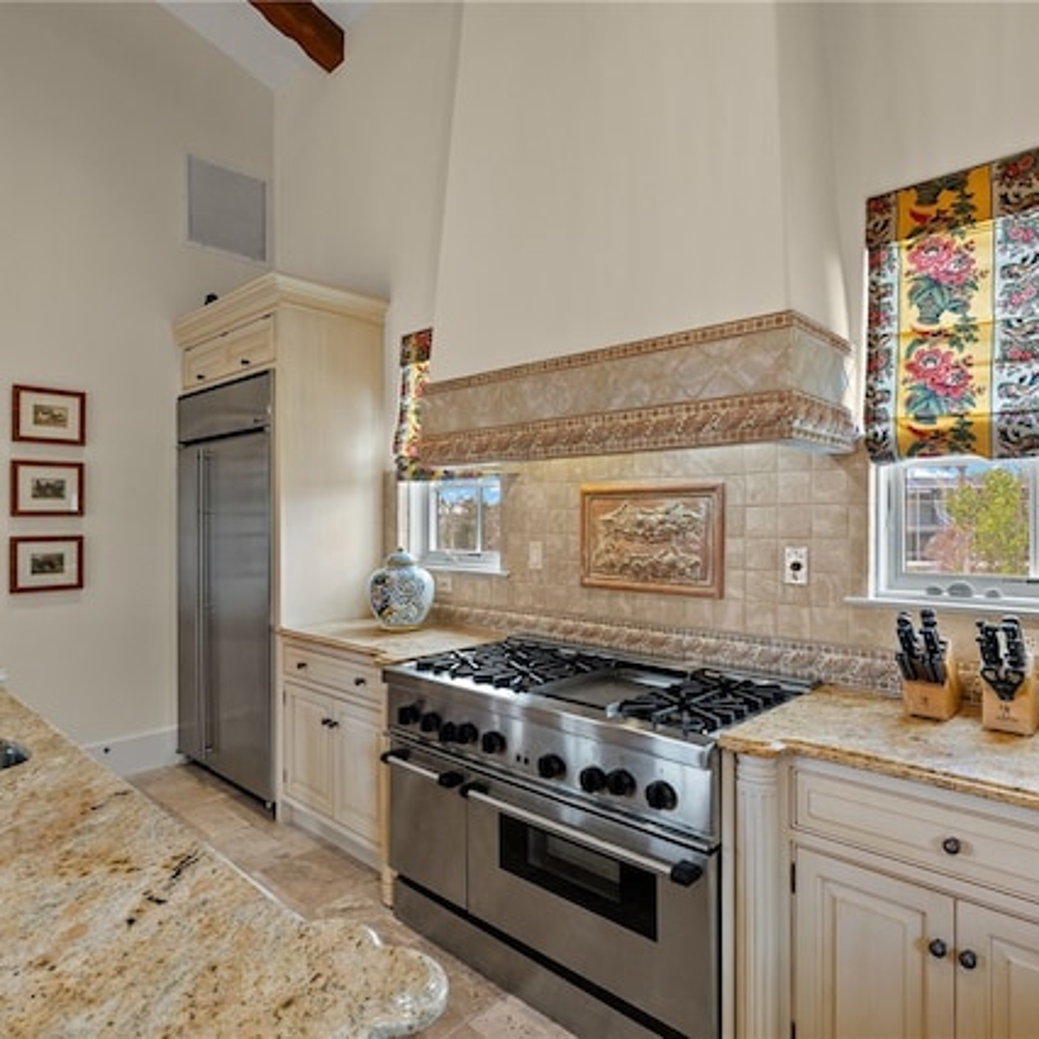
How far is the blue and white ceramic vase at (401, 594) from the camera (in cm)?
327.7
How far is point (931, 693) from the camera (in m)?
1.90
